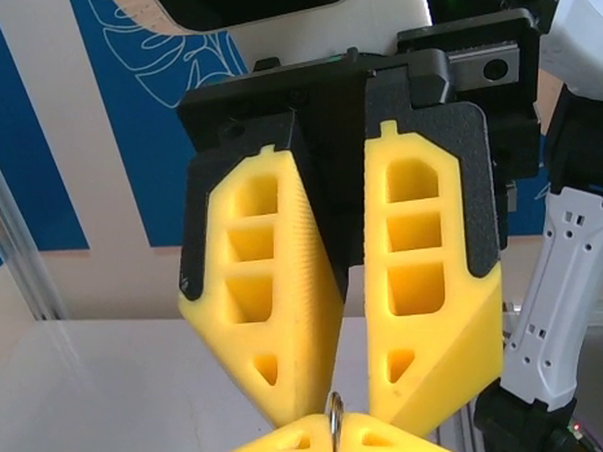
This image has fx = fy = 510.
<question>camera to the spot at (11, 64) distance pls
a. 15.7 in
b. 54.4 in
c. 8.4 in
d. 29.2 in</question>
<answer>d.</answer>
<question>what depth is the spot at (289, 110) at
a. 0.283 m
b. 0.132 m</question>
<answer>b.</answer>
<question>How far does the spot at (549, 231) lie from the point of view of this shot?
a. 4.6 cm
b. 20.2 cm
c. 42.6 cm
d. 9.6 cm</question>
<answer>c.</answer>
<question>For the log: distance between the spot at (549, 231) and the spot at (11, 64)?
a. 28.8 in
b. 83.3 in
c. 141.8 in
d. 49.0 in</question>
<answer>a.</answer>
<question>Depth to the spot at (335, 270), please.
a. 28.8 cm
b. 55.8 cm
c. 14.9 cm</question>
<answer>c.</answer>
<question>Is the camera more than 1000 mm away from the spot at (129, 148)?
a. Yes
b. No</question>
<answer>b.</answer>
